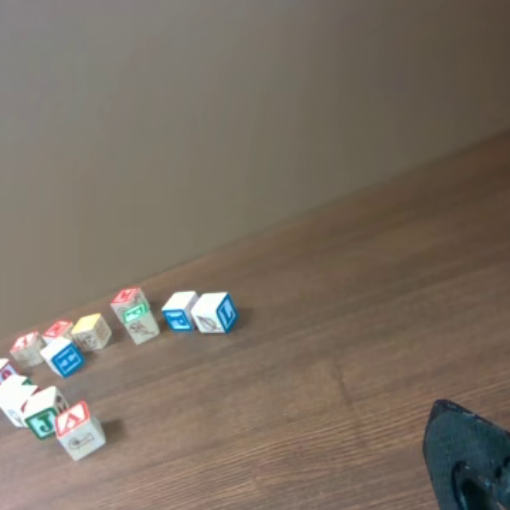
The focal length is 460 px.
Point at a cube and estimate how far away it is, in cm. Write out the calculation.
Location: (216, 313)
Opposite edges: (191, 312), (237, 312)
Size in pixels = 237 − 191 = 46 px
True size ≈ 4.5 cm
Distance from the camera = focal length × true size ÷ size in pixels = 460 × 4.5 ÷ 46 = 45.0 cm
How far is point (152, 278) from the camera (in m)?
0.638
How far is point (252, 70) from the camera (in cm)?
54.4
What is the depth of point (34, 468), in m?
0.393
